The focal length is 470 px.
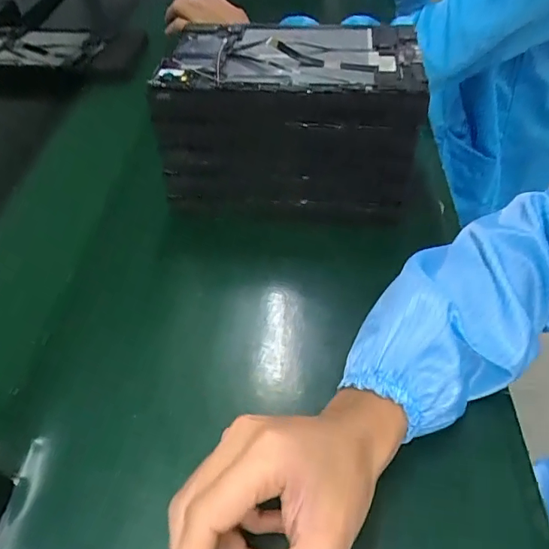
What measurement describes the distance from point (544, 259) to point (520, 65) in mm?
428

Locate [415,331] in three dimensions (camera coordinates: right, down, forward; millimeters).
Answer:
(91, 37, 303)

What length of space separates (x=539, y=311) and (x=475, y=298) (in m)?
0.06

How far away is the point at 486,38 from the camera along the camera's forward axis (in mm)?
550

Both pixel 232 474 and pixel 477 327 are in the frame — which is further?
pixel 477 327

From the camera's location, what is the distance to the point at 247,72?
0.42m

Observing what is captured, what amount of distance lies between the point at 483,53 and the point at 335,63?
257 mm

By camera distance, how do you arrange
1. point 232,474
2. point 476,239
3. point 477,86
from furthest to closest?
point 477,86 → point 476,239 → point 232,474

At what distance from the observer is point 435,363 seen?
0.953ft

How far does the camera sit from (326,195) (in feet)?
1.54

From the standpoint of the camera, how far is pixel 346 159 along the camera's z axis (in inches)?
17.24

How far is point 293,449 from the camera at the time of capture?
232 millimetres

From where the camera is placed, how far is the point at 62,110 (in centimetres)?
73.6

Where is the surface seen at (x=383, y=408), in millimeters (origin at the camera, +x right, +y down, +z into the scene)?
(66, 82, 284)

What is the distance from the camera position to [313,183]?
46.1 cm

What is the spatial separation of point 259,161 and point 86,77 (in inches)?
17.38

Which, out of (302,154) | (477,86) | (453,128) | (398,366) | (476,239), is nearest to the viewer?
(398,366)

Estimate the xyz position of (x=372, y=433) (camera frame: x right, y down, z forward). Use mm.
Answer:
(59, 95, 279)

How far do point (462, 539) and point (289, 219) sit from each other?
0.31 m

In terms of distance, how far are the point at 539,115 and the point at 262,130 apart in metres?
0.57

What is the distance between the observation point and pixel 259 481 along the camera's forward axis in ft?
0.73

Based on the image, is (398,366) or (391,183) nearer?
(398,366)

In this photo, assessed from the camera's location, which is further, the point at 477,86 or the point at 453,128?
the point at 453,128
